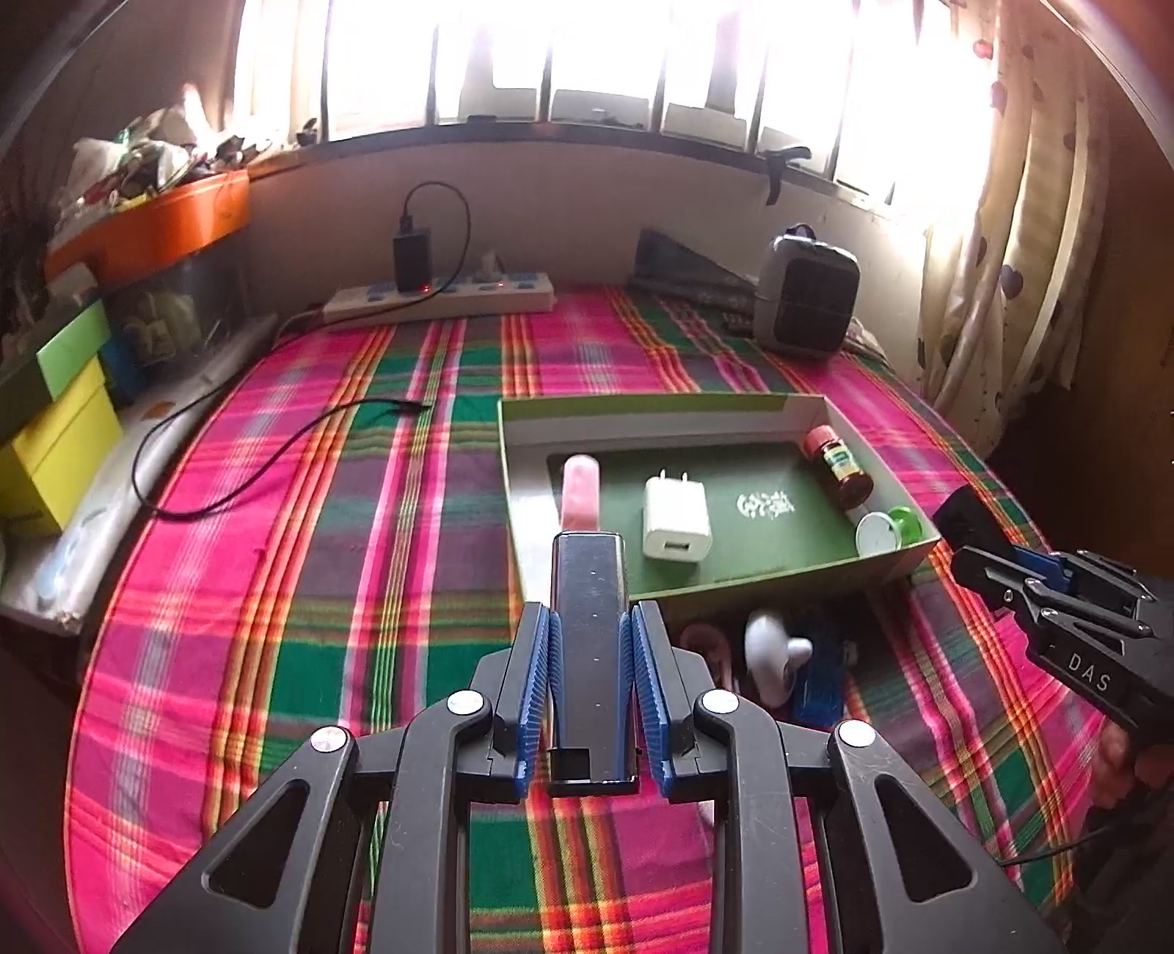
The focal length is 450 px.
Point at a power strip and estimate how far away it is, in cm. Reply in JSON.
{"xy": [519, 293], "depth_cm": 43.9}
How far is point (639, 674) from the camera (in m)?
0.10
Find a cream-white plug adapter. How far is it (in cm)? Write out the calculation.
Pixel: (679, 534)
Edges: (643, 515), (708, 518)
Size in pixels = √((708 − 643)² + (518 − 515)²) = 65 px
Physical size ≈ 3.3 cm
Depth = focal length × physical size / size in pixels = 450 × 3.3 / 65 = 22.8 cm
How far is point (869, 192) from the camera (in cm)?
48.8
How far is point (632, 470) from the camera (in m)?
0.27
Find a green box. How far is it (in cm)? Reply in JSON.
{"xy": [784, 548], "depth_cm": 23.8}
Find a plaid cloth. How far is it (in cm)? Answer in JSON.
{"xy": [352, 591], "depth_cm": 19.6}
